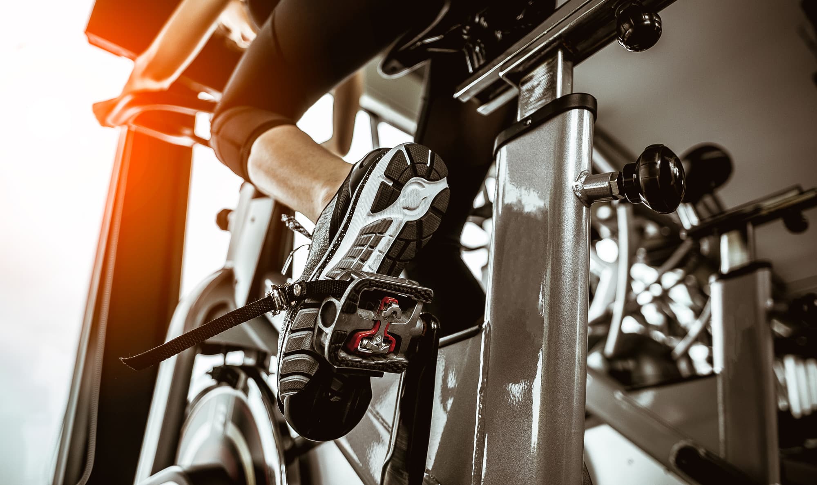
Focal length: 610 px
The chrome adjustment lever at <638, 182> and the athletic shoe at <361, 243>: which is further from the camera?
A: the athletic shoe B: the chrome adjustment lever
A
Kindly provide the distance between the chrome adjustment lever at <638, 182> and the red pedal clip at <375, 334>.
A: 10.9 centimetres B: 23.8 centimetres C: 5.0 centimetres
B
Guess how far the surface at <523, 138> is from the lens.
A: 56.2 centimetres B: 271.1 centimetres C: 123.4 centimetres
A
